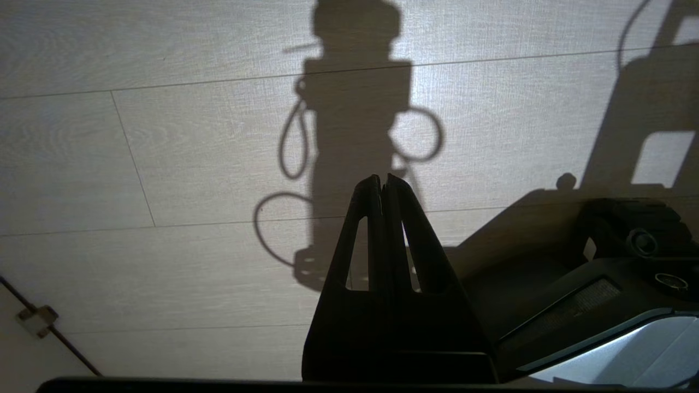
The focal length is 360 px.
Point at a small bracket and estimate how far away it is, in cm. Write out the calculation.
Position in the image: (35, 319)
Endpoints: (27, 308), (49, 329)
Size in pixels = sqrt((49 - 27)^2 + (329 - 308)^2) = 30 px
Actual size ≈ 4.9 cm
Depth = focal length * actual size / size in pixels = 360 * 4.9 / 30 = 58.8 cm
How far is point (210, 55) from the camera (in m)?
0.430
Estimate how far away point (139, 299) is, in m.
0.590
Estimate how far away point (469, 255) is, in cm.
52.9
